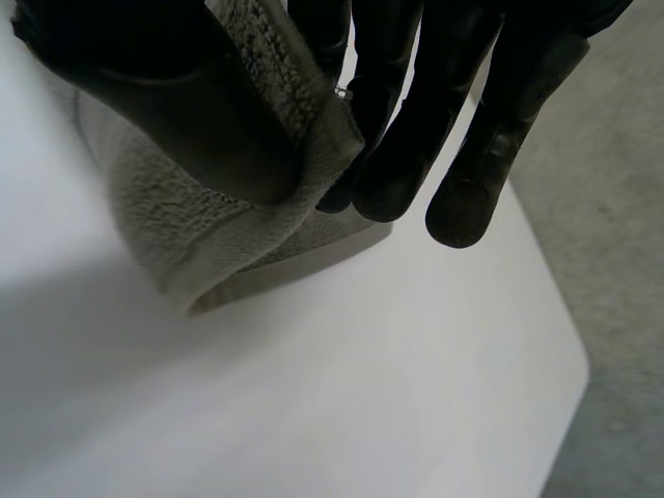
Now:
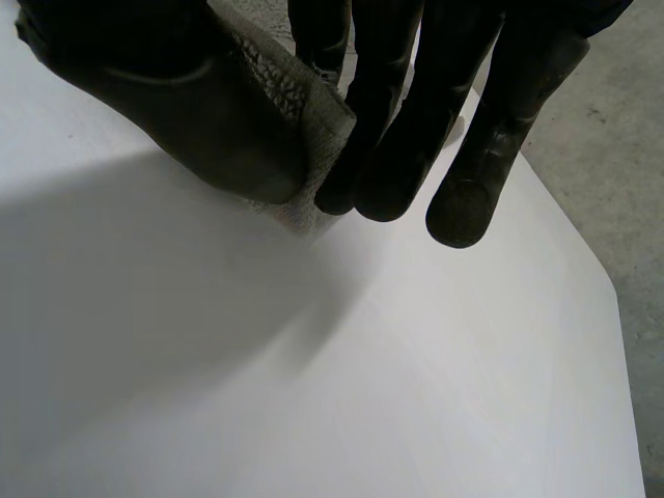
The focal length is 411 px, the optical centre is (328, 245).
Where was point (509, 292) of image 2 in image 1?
[434, 371]
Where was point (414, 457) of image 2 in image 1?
[274, 482]
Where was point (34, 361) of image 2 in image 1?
[55, 385]
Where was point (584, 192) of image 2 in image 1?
[582, 279]
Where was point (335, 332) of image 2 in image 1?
[245, 389]
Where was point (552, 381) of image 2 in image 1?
[444, 451]
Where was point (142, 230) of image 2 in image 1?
[132, 310]
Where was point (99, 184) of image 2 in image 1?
[113, 279]
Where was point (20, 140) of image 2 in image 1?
[75, 251]
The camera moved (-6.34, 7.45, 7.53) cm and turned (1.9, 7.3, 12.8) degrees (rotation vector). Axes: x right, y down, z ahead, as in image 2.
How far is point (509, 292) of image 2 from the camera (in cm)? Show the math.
Same point in image 1: (434, 371)
Lens distortion: small
With the camera's turn undone = (434, 371) rotated by (-1.9, -7.3, -12.8) degrees = (407, 362)
Parallax in x = 407 - 509 = -102 px
Pixels from centre = 407 - 328 = 79 px
Depth = (focal length · move right - pixels from centre · move ahead) / parallax = (411 · (-6.34) - 79 · 7.53) / (-102) = (-2605.74 - 594.87) / (-102) = -3200.61 / (-102) = 31.4 cm
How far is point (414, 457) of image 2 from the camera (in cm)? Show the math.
Same point in image 1: (274, 482)
Lens distortion: small
With the camera's turn undone = (274, 482) rotated by (-1.9, -7.3, -12.8) degrees = (276, 517)
Parallax in x = 276 - 414 = -138 px
Pixels from centre = 276 - 328 = -52 px
Depth = (focal length · move right - pixels from centre · move ahead) / parallax = (411 · (-6.34) - (-52) · 7.53) / (-138) = (-2605.74 - (-391.56)) / (-138) = -2214.18 / (-138) = 16.0 cm
